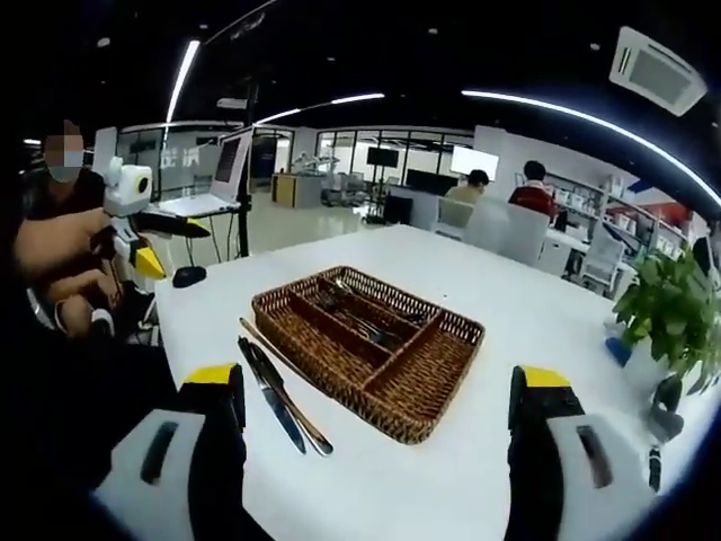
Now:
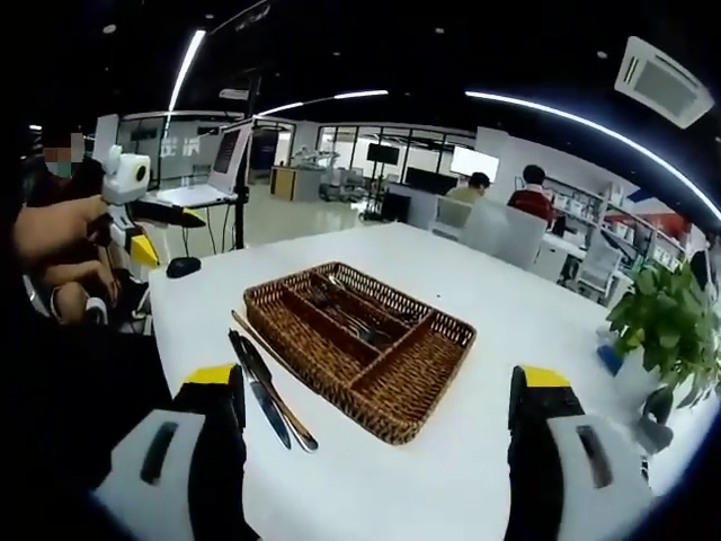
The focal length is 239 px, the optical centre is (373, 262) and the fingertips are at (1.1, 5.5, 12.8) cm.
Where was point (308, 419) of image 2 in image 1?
[322, 423]
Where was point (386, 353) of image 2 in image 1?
[398, 354]
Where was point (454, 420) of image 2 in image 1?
[467, 418]
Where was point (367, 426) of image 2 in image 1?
[382, 427]
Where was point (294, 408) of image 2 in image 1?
[307, 412]
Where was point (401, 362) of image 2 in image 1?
[412, 362]
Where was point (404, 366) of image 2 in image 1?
[416, 367]
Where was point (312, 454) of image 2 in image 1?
[327, 458]
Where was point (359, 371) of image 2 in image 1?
[371, 373]
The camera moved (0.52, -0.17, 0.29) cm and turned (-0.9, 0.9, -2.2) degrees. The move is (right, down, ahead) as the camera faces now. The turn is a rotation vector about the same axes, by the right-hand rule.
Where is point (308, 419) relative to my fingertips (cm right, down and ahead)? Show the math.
Same point in image 1: (322, 423)
Lens distortion: too large to triangulate
Depth ≈ 23.8 cm
Right of the camera ≈ -7.9 cm
Down from the camera ≈ 19.3 cm
Offset = (right, down, depth) - fingertips = (-7.9, 19.3, 23.8) - (1.1, 5.5, 12.8) = (-9.0, 13.8, 11.0) cm
Is that point where the fingertips would close? no
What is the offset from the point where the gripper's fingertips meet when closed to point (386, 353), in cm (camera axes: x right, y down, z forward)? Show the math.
Same point in image 1: (398, 354)
Lens distortion: small
With the camera's turn undone = (398, 354) rotated by (0.9, -0.9, 2.2) degrees = (391, 350)
Shift in x = 391 - 386 = 5 px, too small to triangulate
Depth ≈ 30.9 cm
Right of the camera ≈ 1.9 cm
Down from the camera ≈ 12.4 cm
Offset = (right, down, depth) - fingertips = (1.9, 12.4, 30.9) - (1.1, 5.5, 12.8) = (0.8, 6.9, 18.1) cm
Is that point where the fingertips would close? no
